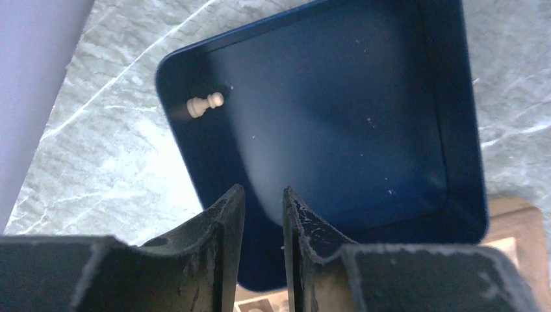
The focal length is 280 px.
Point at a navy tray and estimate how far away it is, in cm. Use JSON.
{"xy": [343, 123], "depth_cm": 22.8}
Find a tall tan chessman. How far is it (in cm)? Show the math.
Pixel: (197, 104)
Opposite edges: (188, 111), (222, 94)
Apparent size = sqrt((222 - 188)^2 + (111 - 94)^2) = 38 px
Actual size ≈ 3.0 cm
Depth = focal length * actual size / apparent size = 280 * 3.0 / 38 = 22.1 cm
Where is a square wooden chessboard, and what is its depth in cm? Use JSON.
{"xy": [515, 236], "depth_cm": 21.7}
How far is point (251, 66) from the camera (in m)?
0.221
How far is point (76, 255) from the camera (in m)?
0.034
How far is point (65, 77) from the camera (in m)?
0.240
